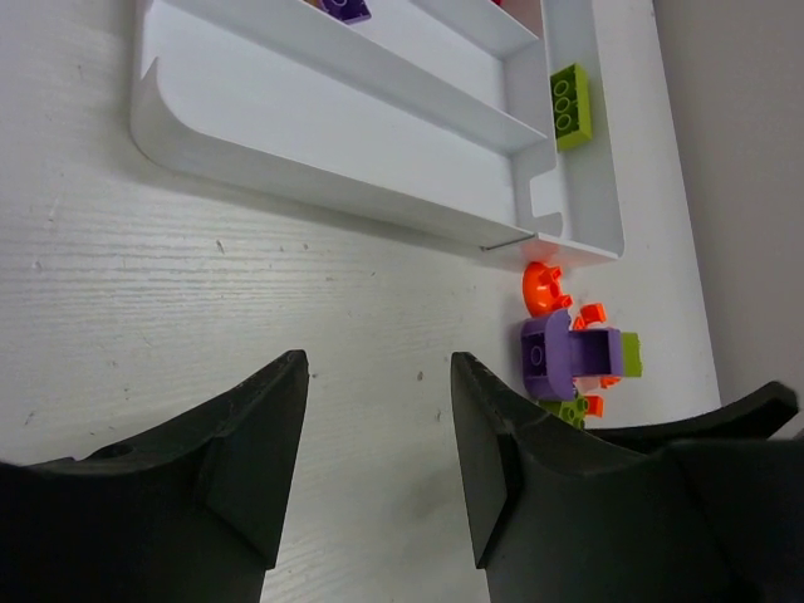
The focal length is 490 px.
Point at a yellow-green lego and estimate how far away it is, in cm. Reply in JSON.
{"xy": [570, 82], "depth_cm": 41.5}
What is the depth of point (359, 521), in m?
0.24
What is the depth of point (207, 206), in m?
0.21
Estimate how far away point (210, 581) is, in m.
0.08
